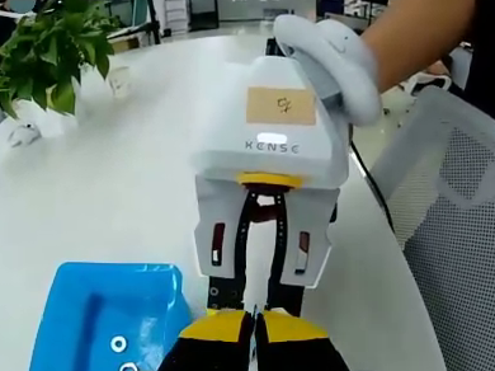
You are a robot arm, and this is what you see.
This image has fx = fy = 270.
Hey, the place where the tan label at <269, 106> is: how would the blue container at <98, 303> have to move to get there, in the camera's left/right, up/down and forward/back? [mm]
right: 157, up: 141 and back: 122
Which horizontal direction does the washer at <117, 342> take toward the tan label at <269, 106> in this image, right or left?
right
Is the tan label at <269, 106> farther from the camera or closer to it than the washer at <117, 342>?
closer
